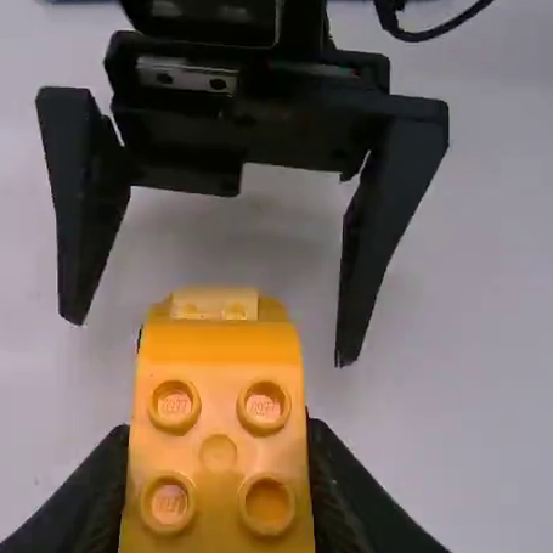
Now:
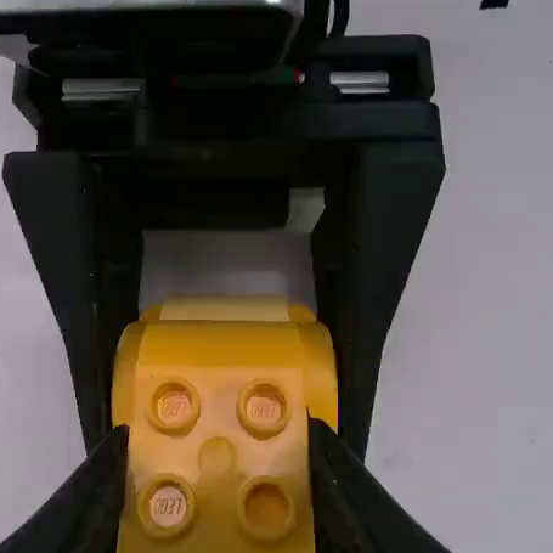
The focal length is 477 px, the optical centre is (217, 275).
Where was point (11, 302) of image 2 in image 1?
hidden
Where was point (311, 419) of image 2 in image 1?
on the gripper
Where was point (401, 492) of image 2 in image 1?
[357, 440]
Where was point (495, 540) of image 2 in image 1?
[423, 474]
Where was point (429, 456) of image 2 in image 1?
[380, 417]
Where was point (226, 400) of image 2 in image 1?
moved
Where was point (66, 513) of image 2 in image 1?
on the gripper
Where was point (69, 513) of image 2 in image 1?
on the gripper
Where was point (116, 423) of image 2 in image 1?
on the gripper
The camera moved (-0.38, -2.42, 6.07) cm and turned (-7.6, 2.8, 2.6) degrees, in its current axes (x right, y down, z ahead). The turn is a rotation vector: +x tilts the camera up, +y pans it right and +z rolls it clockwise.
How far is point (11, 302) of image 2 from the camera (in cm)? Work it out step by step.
Match in image 1: hidden, so can't triangulate
Depth ≈ 16.7 cm
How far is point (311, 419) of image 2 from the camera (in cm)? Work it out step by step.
Match in image 1: it moves with the camera, so can't triangulate
Depth ≈ 9.1 cm
